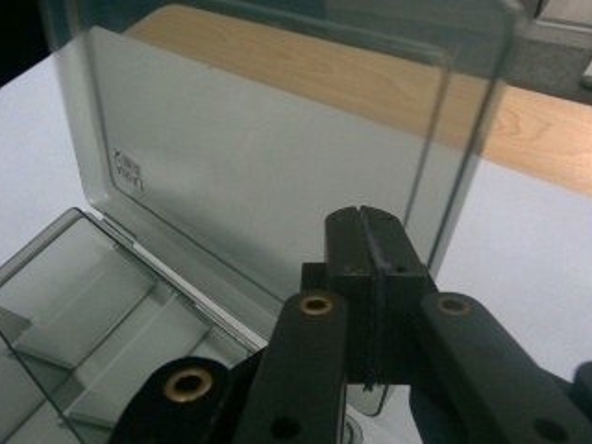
range the spot at pixel x=583, y=95 to the spot at pixel x=502, y=108 (m) = 1.006
more distant of the spot at pixel x=502, y=108 / the spot at pixel x=50, y=382 = spot at pixel x=502, y=108
depth of the spot at pixel x=32, y=163 (m) = 0.340
d_depth(the spot at pixel x=583, y=95, the spot at pixel x=32, y=132) (m) = 0.667
the spot at pixel x=548, y=65 to the spot at pixel x=50, y=382 dist (m) = 1.367
depth at the spot at pixel x=535, y=248 (m) = 0.202
the spot at pixel x=548, y=65 camera range (m) = 1.121
